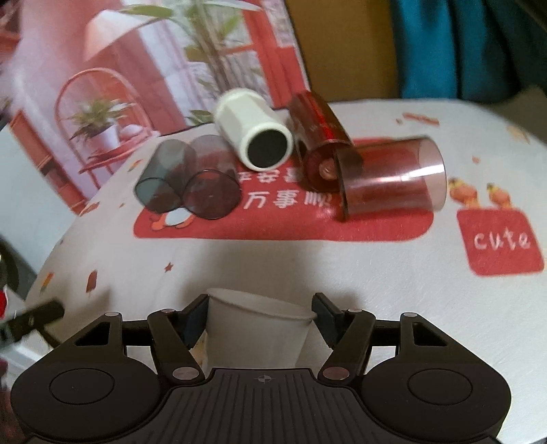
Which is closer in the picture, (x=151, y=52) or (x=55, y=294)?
(x=55, y=294)

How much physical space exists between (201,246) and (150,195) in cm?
11.1

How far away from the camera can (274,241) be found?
237mm

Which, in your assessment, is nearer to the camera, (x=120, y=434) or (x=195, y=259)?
(x=120, y=434)

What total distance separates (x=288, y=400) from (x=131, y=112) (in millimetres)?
871

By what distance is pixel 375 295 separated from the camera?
173mm

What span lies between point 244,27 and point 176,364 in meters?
0.694

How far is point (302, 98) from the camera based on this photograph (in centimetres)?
31.8

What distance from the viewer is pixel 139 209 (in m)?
0.359

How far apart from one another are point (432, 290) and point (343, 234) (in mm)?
93

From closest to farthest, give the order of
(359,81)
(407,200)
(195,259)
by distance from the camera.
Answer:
(407,200), (195,259), (359,81)

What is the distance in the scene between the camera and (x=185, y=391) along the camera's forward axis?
0.049 metres

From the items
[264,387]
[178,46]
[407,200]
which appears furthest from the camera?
[178,46]

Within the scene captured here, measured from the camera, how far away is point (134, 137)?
73.9cm

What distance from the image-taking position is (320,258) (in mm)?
209

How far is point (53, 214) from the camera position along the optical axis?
0.973 meters

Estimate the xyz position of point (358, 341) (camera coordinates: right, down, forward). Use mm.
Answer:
(30, 32, 72)

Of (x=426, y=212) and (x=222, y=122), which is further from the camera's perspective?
(x=222, y=122)

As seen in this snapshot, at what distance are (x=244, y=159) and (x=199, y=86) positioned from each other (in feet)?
1.602

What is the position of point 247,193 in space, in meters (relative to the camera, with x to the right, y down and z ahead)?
(-0.020, -0.053, 0.298)

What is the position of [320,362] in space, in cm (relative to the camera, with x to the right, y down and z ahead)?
(3.8, 8.3, 15.4)

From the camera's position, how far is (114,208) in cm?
39.7

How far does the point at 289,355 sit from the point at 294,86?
668 millimetres
